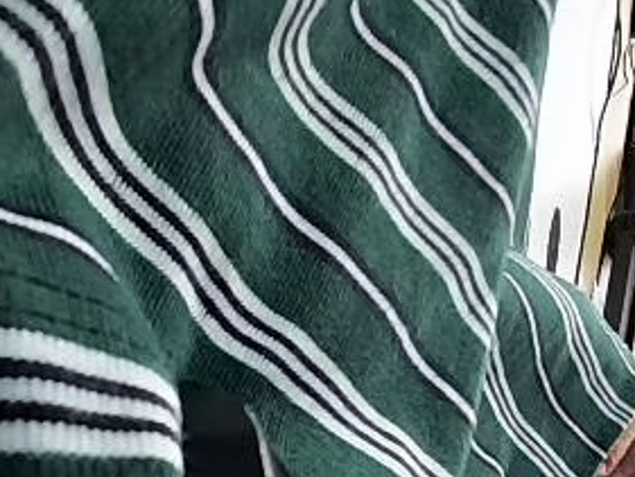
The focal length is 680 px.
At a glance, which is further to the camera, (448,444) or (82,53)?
(448,444)

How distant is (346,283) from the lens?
121 millimetres

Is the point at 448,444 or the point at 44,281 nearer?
the point at 44,281

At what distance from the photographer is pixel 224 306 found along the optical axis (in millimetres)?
101

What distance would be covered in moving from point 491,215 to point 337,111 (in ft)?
0.173

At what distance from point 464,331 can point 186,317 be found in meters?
0.072

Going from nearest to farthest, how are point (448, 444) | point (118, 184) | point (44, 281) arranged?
1. point (44, 281)
2. point (118, 184)
3. point (448, 444)

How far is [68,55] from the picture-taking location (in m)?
0.075

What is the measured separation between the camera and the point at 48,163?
0.229 feet

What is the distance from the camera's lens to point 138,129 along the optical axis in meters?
0.086

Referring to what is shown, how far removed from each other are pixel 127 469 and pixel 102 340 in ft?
0.041

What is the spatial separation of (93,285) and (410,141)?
89 mm

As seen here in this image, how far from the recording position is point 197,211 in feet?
0.315

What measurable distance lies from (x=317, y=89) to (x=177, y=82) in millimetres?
33

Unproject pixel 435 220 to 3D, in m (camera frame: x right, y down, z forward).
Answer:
(0.022, -0.003, 0.145)

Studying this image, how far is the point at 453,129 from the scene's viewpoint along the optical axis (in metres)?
0.155

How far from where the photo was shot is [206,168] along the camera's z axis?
97 millimetres

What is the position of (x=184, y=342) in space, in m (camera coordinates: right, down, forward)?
(-0.019, 0.014, 0.095)

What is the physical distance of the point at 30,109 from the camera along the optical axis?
2.70 inches

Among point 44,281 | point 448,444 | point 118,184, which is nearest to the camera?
point 44,281

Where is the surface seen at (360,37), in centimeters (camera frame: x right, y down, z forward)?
(0.6, -3.4, 13.0)
